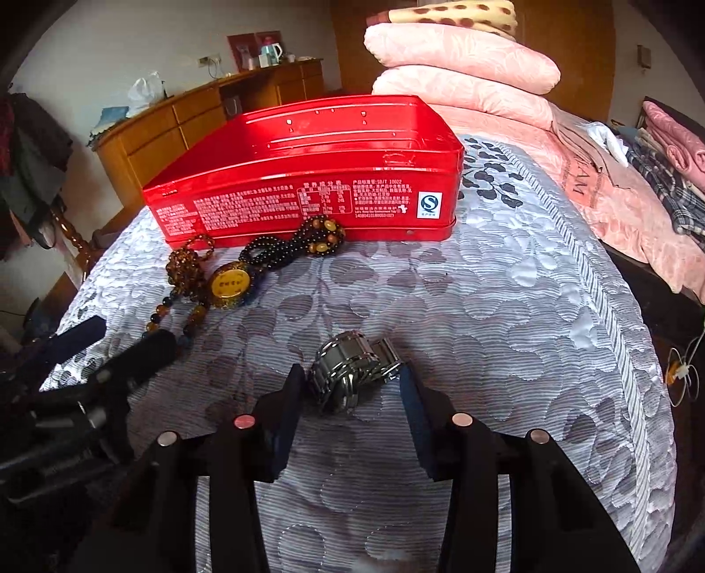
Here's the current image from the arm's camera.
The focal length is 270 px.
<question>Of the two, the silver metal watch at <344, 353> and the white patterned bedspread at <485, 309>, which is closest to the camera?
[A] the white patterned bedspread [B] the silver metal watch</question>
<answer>B</answer>
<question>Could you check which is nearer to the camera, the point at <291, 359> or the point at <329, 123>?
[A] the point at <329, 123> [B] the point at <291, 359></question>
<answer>B</answer>
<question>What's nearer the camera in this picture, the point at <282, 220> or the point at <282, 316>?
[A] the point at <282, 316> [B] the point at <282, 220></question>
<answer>A</answer>
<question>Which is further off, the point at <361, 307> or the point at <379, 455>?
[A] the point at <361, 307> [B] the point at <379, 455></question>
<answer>A</answer>
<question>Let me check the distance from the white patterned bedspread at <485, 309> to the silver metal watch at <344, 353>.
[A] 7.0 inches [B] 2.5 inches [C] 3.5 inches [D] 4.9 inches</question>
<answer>C</answer>
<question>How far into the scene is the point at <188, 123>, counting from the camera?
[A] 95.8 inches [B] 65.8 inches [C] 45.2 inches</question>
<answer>C</answer>
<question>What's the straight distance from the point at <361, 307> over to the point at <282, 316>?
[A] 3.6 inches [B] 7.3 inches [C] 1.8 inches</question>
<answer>C</answer>
